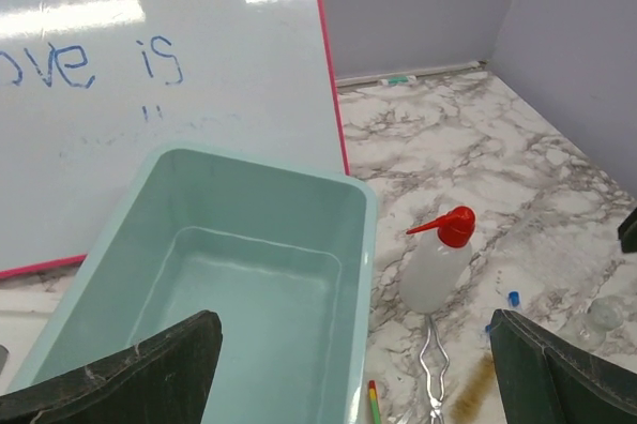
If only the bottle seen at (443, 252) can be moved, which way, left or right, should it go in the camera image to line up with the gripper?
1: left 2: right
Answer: 1: left
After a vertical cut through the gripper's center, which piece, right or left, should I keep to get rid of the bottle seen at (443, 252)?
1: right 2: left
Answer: 2: left
